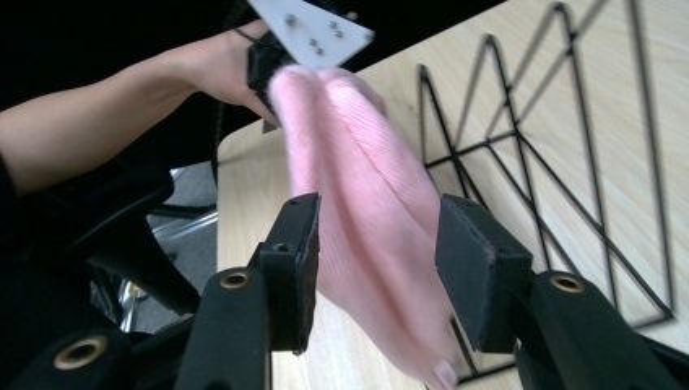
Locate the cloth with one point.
(x=366, y=163)
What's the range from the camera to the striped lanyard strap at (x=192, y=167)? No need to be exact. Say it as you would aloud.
not in this picture
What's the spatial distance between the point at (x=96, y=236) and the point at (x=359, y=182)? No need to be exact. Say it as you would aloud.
forty centimetres
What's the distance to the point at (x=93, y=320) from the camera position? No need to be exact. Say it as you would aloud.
thirty-seven centimetres
